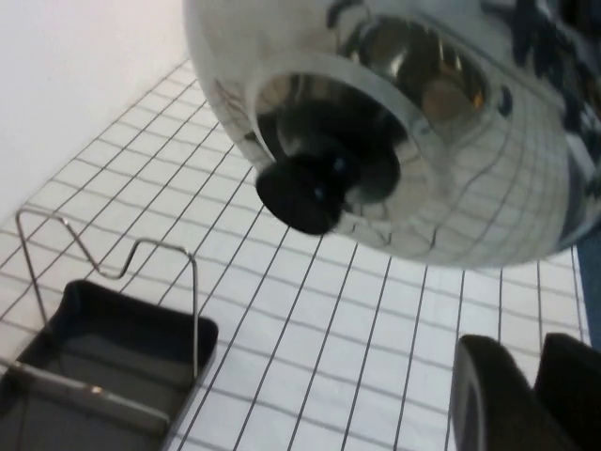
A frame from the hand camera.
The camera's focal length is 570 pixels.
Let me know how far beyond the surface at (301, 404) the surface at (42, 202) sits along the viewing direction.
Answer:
Looks like 16.2 cm.
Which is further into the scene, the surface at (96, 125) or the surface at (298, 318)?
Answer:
The surface at (96, 125) lies farther out.
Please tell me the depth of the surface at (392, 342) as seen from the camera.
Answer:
56.4 cm or so.
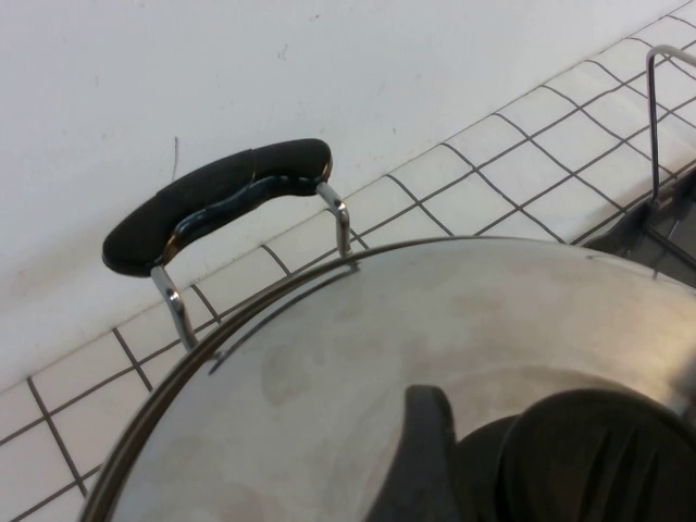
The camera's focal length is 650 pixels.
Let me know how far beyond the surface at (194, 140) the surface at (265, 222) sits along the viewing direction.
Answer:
Looks like 7.4 cm.
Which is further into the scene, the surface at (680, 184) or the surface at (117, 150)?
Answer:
The surface at (680, 184) lies farther out.
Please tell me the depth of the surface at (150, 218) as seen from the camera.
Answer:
22.8 cm or so.
